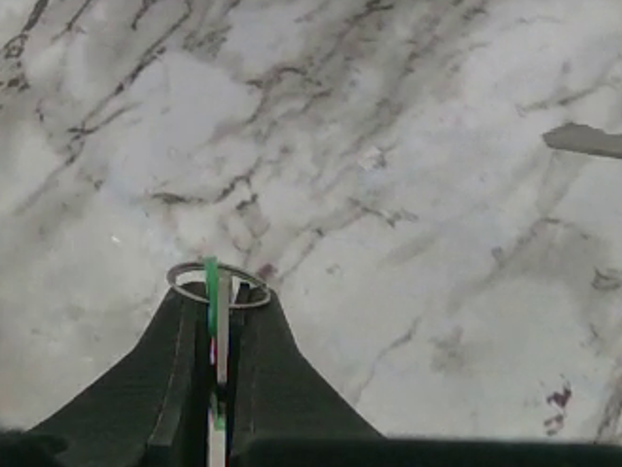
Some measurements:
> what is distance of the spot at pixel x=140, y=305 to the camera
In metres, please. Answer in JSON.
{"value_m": 0.208}
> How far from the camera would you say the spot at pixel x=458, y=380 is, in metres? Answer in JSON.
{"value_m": 0.255}
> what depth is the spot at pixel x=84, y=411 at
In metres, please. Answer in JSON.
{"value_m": 0.084}
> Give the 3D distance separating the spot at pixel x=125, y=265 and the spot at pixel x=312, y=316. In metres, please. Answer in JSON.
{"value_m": 0.060}
